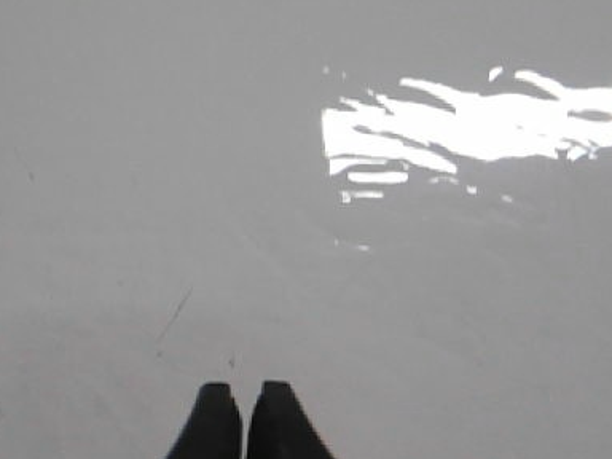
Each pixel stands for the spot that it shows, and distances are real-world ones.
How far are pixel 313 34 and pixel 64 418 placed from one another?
130 mm

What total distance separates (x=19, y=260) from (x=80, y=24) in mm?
75

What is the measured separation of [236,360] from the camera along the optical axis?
0.685 ft

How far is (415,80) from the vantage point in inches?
9.06

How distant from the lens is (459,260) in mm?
215

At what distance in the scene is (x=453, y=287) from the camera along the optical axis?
21.3 centimetres

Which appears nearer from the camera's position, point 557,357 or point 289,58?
point 557,357

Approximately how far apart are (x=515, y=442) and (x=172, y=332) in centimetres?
9.2

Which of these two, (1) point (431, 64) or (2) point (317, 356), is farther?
(1) point (431, 64)

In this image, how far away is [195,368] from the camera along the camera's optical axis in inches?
8.20

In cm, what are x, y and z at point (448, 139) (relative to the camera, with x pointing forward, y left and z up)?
(22.5, -4.0, 2.5)

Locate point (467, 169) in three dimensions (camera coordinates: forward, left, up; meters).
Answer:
(0.223, -0.045, 0.017)

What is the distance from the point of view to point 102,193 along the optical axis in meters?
0.221

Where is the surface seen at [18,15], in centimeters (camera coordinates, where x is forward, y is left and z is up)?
(23.7, 8.9, 6.6)

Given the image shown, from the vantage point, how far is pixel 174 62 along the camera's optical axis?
232 millimetres

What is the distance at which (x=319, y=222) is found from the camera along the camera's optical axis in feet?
0.718

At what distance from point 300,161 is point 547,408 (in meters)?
0.091

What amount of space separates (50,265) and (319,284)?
75 millimetres

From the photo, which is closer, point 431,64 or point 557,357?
point 557,357

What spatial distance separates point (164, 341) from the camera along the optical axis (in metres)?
0.210

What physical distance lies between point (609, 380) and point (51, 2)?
0.191 m
